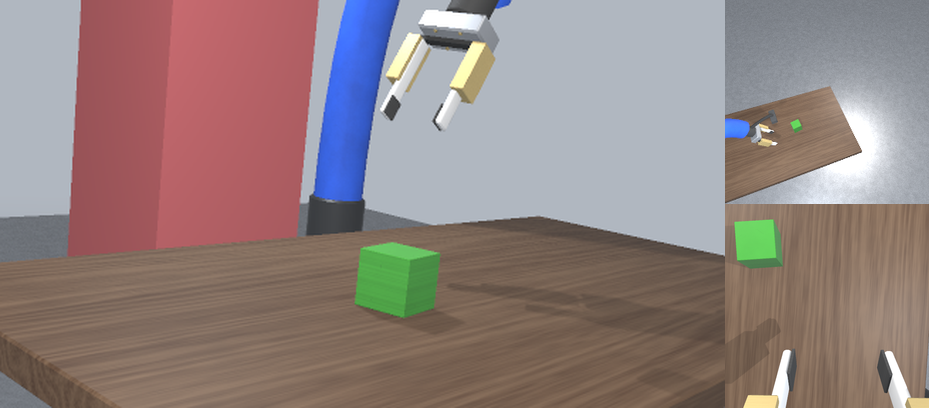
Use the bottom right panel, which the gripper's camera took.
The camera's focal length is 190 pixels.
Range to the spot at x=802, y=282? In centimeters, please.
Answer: around 31.8 cm
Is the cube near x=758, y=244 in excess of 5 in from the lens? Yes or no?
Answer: yes
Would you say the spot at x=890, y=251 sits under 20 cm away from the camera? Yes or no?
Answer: no
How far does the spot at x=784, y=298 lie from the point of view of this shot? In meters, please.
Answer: around 0.316 m
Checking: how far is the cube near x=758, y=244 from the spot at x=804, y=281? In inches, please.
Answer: around 3.7 in
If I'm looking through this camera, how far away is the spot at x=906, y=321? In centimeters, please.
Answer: around 32.9 cm
